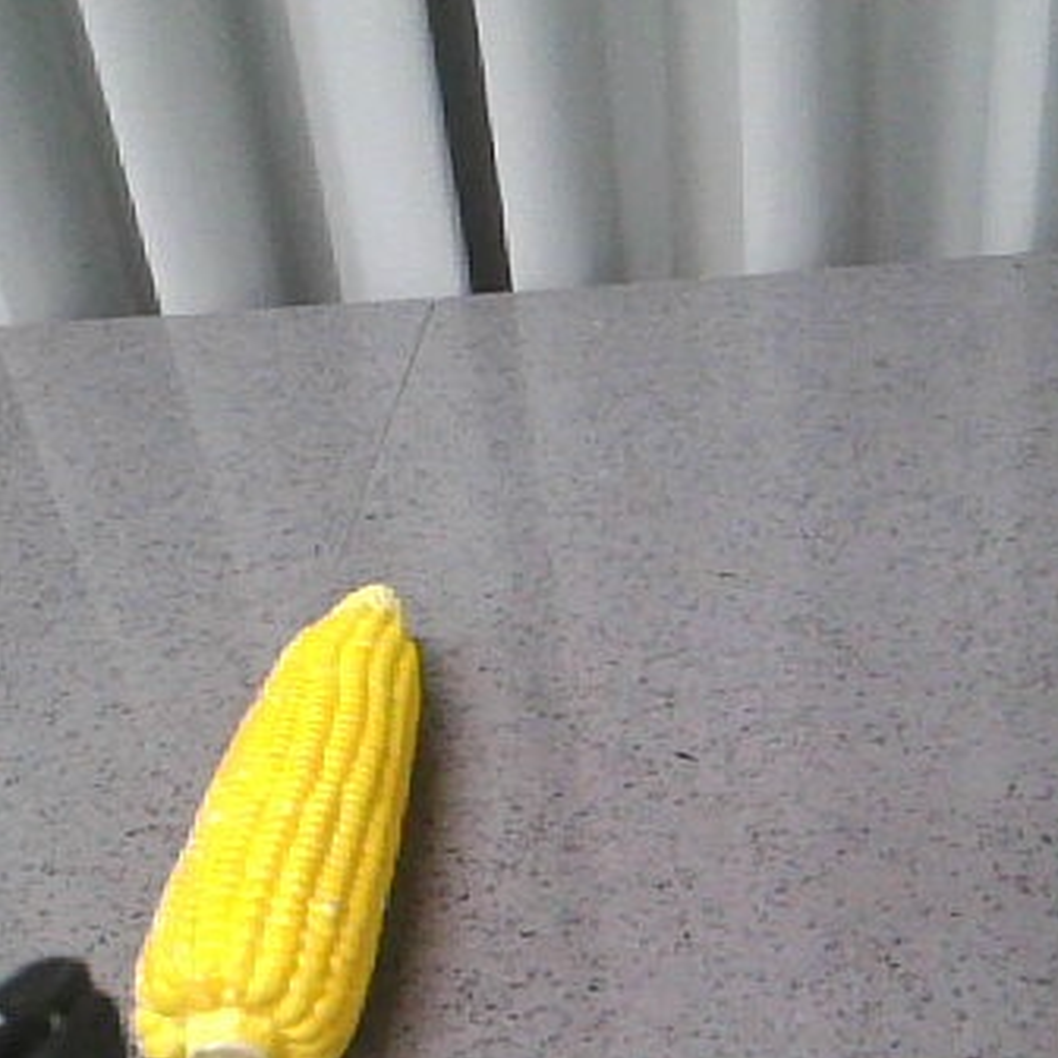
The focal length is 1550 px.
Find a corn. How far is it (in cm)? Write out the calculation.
Pixel: (259, 952)
Endpoints: (197, 817), (394, 862)
Apparent span = √((394 - 197)² + (862 - 817)²) = 202 px
Real span ≈ 4.7 cm
Depth = focal length × real span / apparent span = 1550 × 4.7 / 202 = 36.1 cm
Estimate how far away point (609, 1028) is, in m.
0.359
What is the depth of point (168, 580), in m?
0.548
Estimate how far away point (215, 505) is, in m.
0.593
